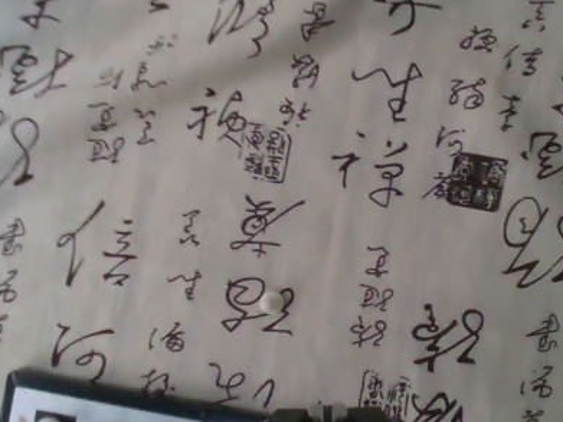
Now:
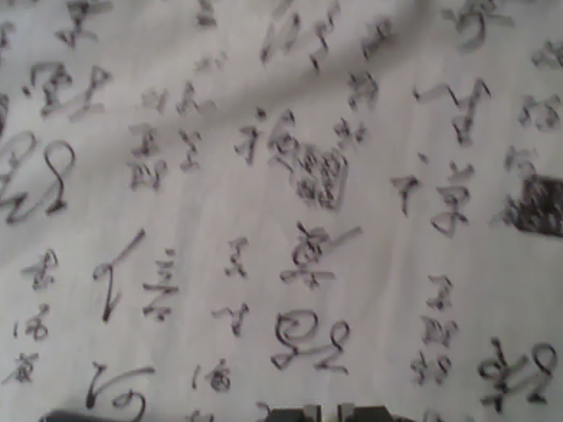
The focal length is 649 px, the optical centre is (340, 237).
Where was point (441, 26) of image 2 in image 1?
[374, 11]
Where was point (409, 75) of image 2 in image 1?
[347, 58]
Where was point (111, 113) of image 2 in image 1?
[72, 91]
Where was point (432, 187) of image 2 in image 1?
[370, 164]
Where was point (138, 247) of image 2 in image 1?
[99, 216]
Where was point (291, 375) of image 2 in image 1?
[240, 337]
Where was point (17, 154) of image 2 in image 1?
out of view
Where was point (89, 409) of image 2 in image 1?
[54, 367]
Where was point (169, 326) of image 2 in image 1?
[127, 290]
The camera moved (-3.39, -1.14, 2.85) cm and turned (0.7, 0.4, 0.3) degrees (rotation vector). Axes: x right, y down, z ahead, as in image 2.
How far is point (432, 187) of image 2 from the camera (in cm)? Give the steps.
Match in image 1: (370, 164)
Lens distortion: small
Corrected for the turn = (370, 164) rotated by (-0.7, -0.4, -0.3) degrees = (365, 172)
Disparity in x = 365 - 432 = -67 px
Pixels from centre = 365 - 340 = 25 px
Depth = (focal length × move right - pixels from centre × move ahead) / disparity = (649 × (-3.39) - 25 × 2.85) / (-67) = (-2200.11 - 71.25) / (-67) = -2271.36 / (-67) = 33.9 cm
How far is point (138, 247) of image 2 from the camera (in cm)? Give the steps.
Match in image 1: (99, 216)
Lens distortion: small
Corrected for the turn = (99, 216) rotated by (-0.7, -0.4, -0.3) degrees = (94, 225)
Disparity in x = 94 - 138 = -44 px
Pixels from centre = 94 - 340 = -246 px
Depth = (focal length × move right - pixels from centre × move ahead) / disparity = (649 × (-3.39) - (-246) × 2.85) / (-44) = (-2200.11 - (-701.1)) / (-44) = -1499.01 / (-44) = 34.1 cm
